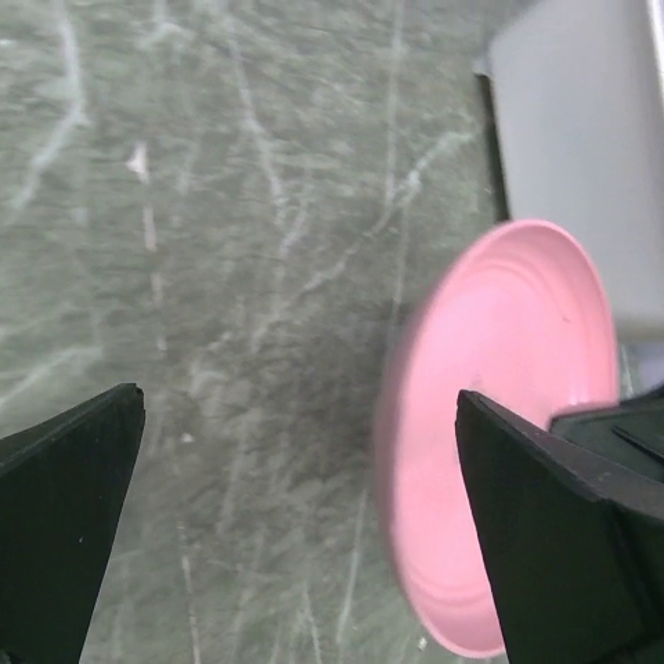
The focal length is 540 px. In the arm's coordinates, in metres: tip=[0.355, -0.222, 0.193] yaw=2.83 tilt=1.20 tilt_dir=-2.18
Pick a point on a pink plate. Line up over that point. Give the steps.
Pink plate: at (513, 328)
Spot straight below the gripper: (109, 423)
Gap right in the image ~ 0.156 m
Gap up in the image ~ 0.050 m
Image right, in the arm's axes = (cos(yaw), sin(yaw)) = (cos(2.83), sin(2.83)) = (-0.952, 0.307)
Image up, in the arm's axes = (-sin(yaw), cos(yaw)) = (-0.307, -0.952)
Move = gap right * image right + gap up * image up = 0.156 * (-0.952, 0.307) + 0.050 * (-0.307, -0.952) = (-0.164, 0.000) m
New position = tip + move = (0.355, -0.222) + (-0.164, 0.000) = (0.191, -0.222) m
Distance to move = sqrt((-0.164)**2 + 0.000**2) = 0.164 m
Lined up before the move (within 0.02 m)? 0.164 >= 0.02, so no
